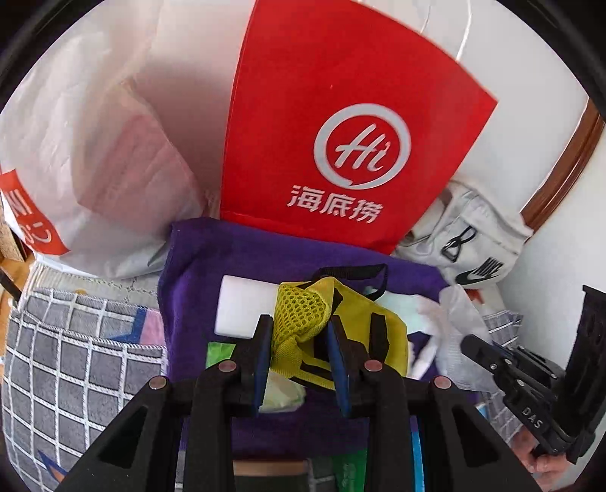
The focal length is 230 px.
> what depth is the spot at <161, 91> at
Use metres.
roughly 0.185m
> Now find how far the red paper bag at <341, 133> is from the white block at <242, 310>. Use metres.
roughly 0.165m
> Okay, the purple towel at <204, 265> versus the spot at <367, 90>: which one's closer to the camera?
the spot at <367, 90>
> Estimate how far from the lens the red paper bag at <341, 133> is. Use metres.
roughly 0.162m
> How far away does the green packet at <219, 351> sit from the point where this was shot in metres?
roughly 0.166m
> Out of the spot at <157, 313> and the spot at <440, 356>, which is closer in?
the spot at <157, 313>
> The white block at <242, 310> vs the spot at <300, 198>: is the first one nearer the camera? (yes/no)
yes
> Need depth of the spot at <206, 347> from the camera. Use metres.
roughly 0.169m
